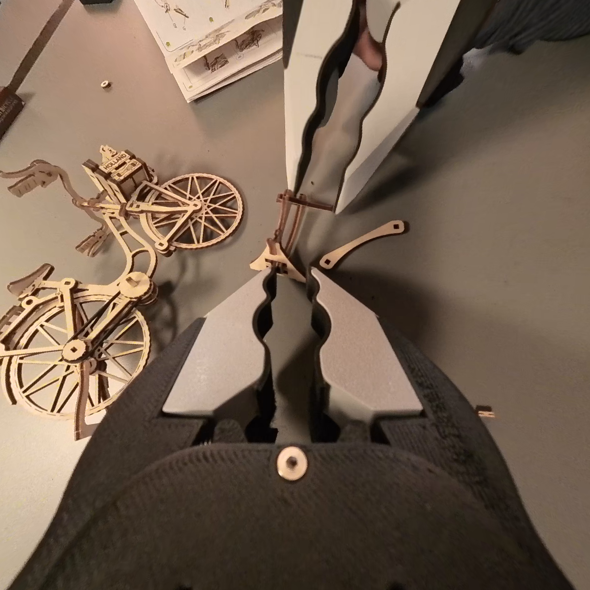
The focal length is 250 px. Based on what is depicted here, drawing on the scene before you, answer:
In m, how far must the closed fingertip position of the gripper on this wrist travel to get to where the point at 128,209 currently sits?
0.122

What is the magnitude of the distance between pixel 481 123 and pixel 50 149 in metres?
0.386

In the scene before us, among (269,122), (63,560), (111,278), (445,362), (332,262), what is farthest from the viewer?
(269,122)

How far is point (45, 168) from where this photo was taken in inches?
5.60

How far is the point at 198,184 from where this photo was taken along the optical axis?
19.8 centimetres

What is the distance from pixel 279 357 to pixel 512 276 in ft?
0.445

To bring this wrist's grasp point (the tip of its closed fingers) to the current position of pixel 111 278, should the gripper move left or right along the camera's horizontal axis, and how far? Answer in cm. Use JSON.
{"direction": "left", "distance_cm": 13.8}

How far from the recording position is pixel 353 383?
0.071 meters

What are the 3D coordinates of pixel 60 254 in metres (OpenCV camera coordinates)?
(-0.192, -0.033, 0.203)

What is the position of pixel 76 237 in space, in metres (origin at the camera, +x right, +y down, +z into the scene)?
(-0.182, -0.047, 0.206)

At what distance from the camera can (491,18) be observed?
157 mm

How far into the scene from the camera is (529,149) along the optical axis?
0.508ft

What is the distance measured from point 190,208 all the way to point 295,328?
0.110 m

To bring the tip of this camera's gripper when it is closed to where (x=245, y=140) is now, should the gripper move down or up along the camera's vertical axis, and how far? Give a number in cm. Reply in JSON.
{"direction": "up", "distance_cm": 11.2}

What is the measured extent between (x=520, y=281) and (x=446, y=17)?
0.419ft

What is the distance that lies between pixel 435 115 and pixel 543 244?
115 mm

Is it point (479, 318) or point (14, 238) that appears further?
point (14, 238)

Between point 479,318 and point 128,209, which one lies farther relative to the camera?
point 128,209

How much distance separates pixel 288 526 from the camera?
1.66 inches

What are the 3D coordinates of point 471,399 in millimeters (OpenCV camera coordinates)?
(86, 51, 120)

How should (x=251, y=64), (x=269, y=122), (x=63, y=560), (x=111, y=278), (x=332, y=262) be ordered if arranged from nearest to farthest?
(x=63, y=560) < (x=332, y=262) < (x=111, y=278) < (x=269, y=122) < (x=251, y=64)

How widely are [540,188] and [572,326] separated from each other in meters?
0.083

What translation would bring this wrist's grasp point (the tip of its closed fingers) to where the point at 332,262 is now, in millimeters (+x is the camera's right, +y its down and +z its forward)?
(23, -5, 1)

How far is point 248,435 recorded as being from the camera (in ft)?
0.437

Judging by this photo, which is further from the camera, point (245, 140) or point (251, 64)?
point (251, 64)

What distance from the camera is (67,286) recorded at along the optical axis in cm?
14.3

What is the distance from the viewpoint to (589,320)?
0.397 feet
